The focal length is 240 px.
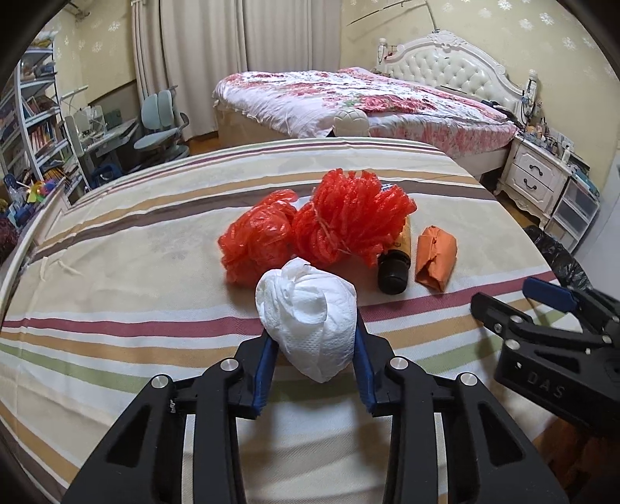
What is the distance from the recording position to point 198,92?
1.864 m

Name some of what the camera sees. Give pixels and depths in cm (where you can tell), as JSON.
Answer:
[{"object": "chair", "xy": [159, 124], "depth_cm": 165.5}, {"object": "crumpled white paper wad", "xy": [308, 322], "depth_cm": 9.1}, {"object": "striped bed", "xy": [116, 271], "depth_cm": 16.7}, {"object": "flower-quilted bed", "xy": [368, 101], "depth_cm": 61.0}, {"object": "white nightstand", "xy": [539, 178]}, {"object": "black cap", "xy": [395, 260], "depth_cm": 14.5}]

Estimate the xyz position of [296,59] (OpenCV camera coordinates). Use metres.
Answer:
(-0.205, -2.427, 2.094)

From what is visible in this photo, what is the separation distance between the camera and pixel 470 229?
7.76 inches

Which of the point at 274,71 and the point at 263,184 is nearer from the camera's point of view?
the point at 263,184

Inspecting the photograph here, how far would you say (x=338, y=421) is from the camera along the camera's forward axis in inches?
3.85

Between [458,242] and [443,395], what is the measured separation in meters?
0.161

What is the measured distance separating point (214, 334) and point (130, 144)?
8.877 ft

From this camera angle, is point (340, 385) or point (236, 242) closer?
point (340, 385)

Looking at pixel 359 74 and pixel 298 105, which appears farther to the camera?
pixel 359 74

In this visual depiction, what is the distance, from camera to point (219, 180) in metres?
0.266

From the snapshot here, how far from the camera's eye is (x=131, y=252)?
18.4cm

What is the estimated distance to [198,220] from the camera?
0.690 feet

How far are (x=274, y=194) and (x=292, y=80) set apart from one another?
164.9 centimetres

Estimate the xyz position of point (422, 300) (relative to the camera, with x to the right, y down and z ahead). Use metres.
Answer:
(0.072, 0.026, 0.145)

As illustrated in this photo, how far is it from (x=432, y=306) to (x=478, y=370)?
54 millimetres

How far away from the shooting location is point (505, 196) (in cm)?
143.0

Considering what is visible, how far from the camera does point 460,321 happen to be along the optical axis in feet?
0.434
